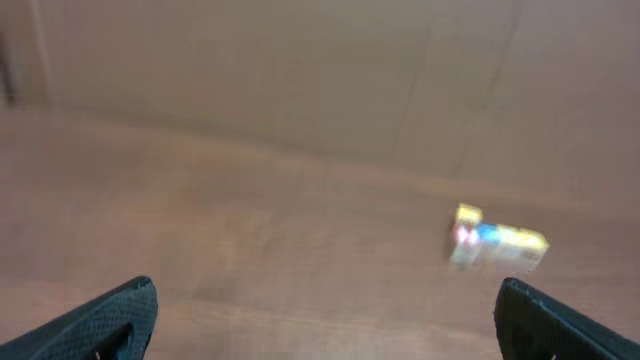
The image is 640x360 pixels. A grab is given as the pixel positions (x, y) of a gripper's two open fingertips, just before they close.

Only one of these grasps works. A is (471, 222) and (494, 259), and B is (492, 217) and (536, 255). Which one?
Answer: A

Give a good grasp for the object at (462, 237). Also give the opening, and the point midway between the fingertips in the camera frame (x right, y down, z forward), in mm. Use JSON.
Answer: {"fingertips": [[452, 219], [494, 259]], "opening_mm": 88, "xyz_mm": [209, 79, 451]}

